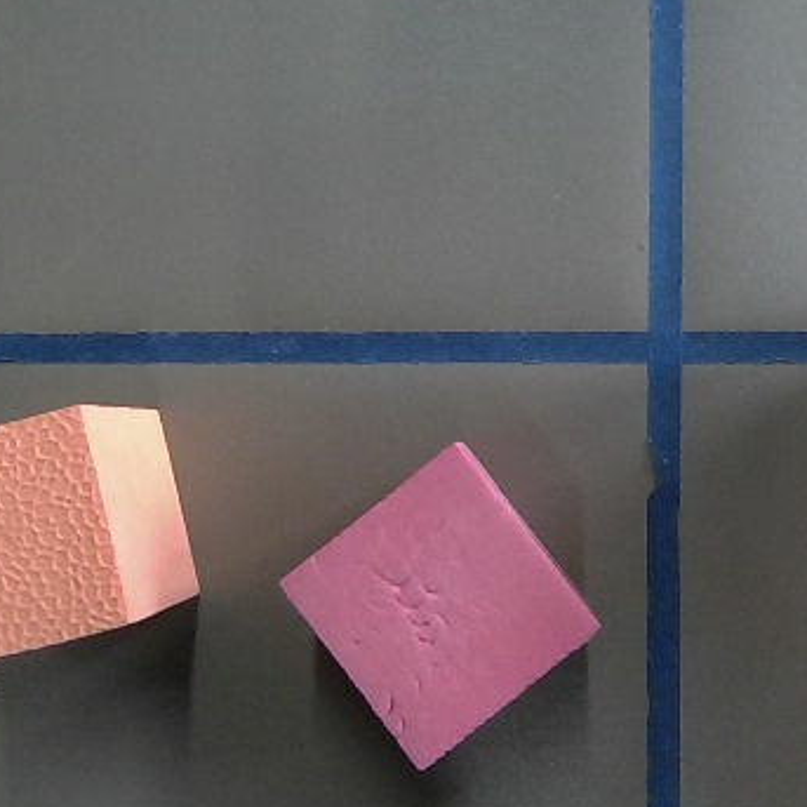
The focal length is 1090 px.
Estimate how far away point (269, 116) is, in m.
0.348
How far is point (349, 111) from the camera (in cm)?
34.6
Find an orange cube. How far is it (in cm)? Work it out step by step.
Pixel: (38, 532)
Edges: (11, 423), (63, 641)
Size in the image = sqrt((63 - 11)^2 + (641 - 423)^2) = 224 px
Actual size ≈ 5.9 cm
Depth = focal length * actual size / size in the image = 1090 * 5.9 / 224 = 28.7 cm
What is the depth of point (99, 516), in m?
0.288
